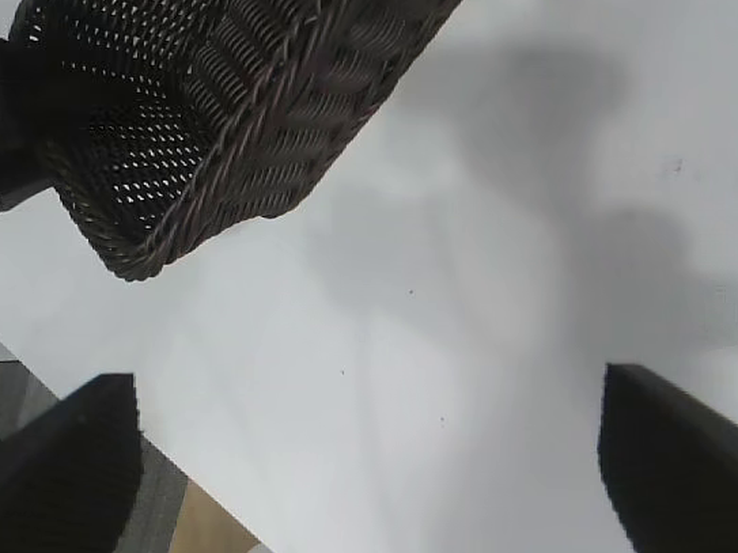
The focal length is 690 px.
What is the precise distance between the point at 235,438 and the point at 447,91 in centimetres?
22.5

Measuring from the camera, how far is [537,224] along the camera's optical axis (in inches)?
11.32

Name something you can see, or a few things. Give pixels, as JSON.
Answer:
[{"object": "basket", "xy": [296, 80]}]

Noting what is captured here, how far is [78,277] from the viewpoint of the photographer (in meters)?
0.501

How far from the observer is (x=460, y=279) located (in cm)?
31.0

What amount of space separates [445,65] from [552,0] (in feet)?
0.178

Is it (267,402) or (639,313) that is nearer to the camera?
(639,313)

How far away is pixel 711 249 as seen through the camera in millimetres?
246

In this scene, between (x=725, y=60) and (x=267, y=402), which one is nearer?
(x=725, y=60)

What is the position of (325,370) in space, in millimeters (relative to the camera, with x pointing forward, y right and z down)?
(359, -22, 48)

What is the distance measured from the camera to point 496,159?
29.7cm

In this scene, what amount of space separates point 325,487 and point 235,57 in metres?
0.228

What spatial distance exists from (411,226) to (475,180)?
0.127 ft

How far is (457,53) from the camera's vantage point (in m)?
0.308

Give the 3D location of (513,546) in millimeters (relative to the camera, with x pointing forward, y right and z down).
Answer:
(299, 60, 112)

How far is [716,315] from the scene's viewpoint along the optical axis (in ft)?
0.812

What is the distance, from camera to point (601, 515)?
0.908ft
